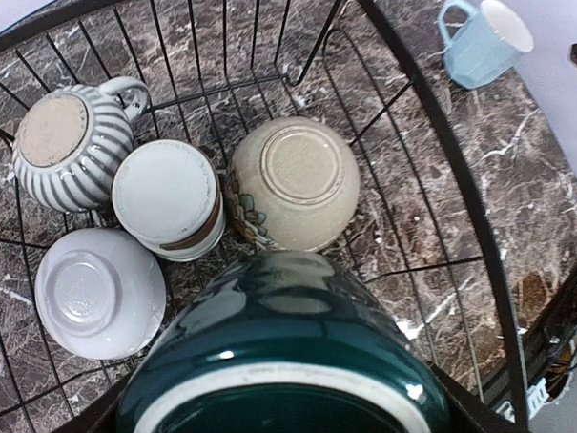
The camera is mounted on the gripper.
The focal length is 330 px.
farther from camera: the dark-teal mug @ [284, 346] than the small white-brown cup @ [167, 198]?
No.
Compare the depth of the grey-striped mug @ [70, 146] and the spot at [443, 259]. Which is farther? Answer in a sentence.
Between the grey-striped mug @ [70, 146] and the spot at [443, 259], the object deeper in the scene is the spot at [443, 259].
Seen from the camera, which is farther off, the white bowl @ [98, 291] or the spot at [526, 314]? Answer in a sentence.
Between the white bowl @ [98, 291] and the spot at [526, 314], the more distant from the lens is the spot at [526, 314].
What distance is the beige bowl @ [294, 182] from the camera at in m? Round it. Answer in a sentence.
The depth of the beige bowl @ [294, 182] is 0.22 metres.
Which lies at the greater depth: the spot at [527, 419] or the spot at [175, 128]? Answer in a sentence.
Seen from the camera, of the spot at [527, 419] and the spot at [175, 128] the further one is the spot at [175, 128].
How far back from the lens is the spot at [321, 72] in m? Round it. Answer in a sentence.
The camera depth at the spot at [321, 72] is 0.34 metres.
